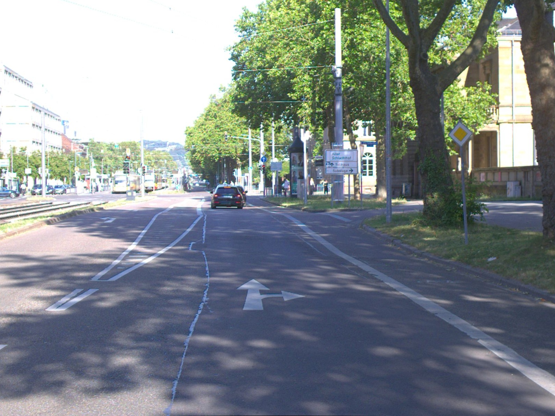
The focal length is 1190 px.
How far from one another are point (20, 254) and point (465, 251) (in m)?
9.48

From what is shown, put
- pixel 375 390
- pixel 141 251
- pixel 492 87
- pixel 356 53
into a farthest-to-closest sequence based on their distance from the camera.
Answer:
pixel 492 87, pixel 356 53, pixel 141 251, pixel 375 390

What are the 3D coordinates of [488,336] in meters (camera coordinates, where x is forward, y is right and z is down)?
(12.66, 2.25, 1.35)

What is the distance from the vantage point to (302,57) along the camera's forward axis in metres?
67.2

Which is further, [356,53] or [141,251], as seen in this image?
[356,53]

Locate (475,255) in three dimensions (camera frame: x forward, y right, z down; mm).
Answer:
(24177, 4013, 954)

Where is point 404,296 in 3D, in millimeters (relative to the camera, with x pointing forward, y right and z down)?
(17155, 1828, 1274)

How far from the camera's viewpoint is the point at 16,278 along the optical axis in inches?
733

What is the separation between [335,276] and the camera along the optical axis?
20.6 metres

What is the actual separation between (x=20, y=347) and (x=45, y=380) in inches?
76.5

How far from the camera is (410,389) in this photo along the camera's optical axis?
29.8 ft

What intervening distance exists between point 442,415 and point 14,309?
7494 millimetres

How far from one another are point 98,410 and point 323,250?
2075 cm

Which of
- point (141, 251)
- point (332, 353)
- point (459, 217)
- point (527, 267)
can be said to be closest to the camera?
point (332, 353)

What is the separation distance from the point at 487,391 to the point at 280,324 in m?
4.32

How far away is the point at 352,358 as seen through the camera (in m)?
10.7

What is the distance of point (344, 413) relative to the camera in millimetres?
8117

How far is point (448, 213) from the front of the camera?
3408cm

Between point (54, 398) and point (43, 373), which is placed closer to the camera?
point (54, 398)

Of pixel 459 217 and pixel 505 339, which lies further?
pixel 459 217

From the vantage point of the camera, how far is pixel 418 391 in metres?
9.05

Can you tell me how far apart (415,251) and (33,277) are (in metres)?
13.3

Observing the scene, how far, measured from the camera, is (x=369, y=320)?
13.7m
